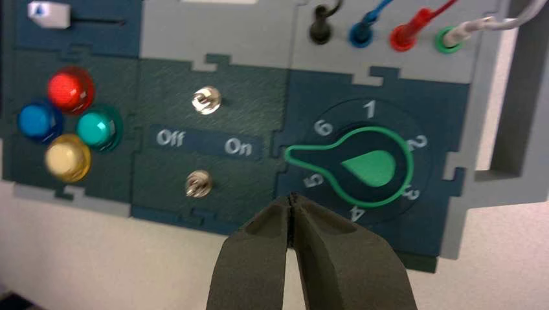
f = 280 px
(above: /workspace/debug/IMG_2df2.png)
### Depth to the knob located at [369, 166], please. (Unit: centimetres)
approximately 13.9 cm

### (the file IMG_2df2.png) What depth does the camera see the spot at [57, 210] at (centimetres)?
approximately 30.6 cm

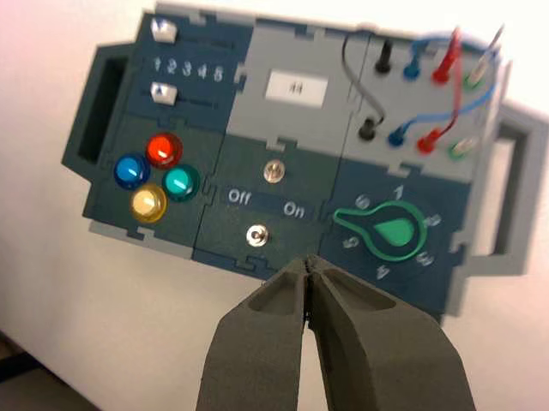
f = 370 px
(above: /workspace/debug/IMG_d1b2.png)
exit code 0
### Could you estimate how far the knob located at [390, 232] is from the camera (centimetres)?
approximately 25.2 cm

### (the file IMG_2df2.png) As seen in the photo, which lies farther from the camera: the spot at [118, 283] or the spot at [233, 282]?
the spot at [118, 283]

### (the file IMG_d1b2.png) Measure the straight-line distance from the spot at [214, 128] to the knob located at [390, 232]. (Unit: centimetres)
approximately 16.6 cm

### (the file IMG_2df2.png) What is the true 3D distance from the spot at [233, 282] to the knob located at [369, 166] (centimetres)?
approximately 9.5 cm

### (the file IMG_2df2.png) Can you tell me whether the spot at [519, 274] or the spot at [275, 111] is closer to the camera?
the spot at [275, 111]

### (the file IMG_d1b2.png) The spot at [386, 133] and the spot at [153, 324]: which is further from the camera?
the spot at [153, 324]

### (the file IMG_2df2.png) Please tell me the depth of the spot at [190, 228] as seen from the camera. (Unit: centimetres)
approximately 18.4 cm

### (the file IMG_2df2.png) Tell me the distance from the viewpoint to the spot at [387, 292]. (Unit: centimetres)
approximately 7.0 cm

